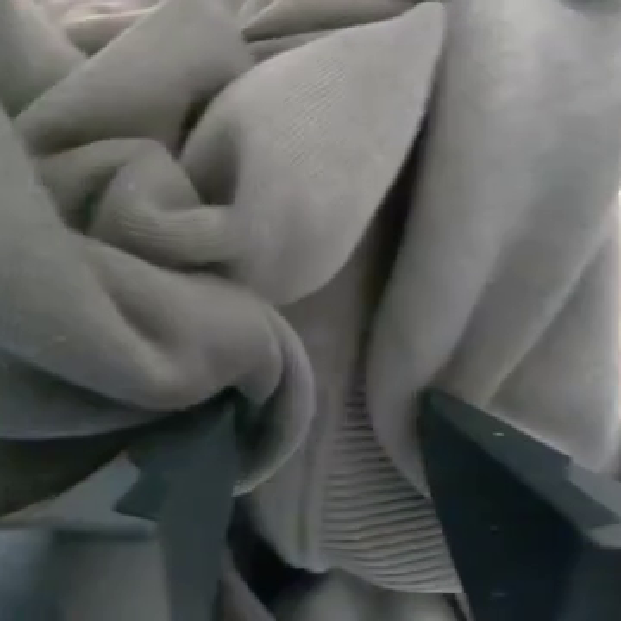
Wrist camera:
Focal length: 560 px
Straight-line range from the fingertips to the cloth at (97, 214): 0.056 metres.
